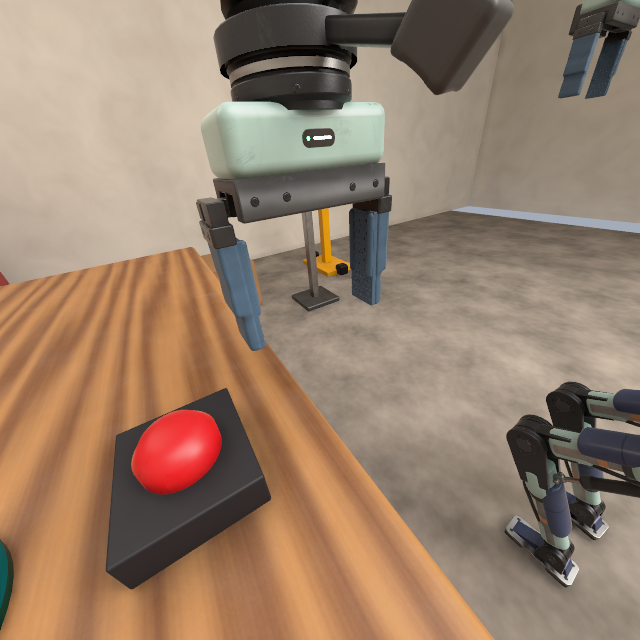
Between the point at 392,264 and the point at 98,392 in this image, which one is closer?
the point at 98,392

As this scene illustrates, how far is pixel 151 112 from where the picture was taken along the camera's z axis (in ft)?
7.607

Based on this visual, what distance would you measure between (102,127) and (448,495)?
11.104 feet

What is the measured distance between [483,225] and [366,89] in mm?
2347

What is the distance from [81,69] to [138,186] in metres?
0.810

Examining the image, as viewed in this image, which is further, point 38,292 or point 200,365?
point 38,292

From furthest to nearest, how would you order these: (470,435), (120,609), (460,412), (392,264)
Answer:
(392,264)
(460,412)
(470,435)
(120,609)

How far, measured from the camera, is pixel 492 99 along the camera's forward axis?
419.2 cm

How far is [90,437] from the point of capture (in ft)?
0.920

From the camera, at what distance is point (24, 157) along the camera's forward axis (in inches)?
81.11

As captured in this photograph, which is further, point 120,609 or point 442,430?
point 442,430

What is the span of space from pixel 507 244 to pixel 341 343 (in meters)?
2.616

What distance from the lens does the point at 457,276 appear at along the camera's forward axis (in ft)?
7.975

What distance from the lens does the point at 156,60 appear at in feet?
7.240

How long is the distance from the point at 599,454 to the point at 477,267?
2.375 meters

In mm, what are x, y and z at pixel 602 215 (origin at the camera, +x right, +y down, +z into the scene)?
(3781, -1399, 3582)

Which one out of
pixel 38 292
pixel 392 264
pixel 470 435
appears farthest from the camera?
pixel 392 264

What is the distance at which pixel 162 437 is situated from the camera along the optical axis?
19.8 cm

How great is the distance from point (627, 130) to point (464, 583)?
198.23 inches

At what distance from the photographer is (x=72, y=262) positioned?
245.9cm

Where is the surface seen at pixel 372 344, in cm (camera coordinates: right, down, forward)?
(32.9, 15.4, 167.7)

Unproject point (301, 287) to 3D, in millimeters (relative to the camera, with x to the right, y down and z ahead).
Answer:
(-173, -303, 2496)

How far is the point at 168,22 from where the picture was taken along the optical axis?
84.82 inches
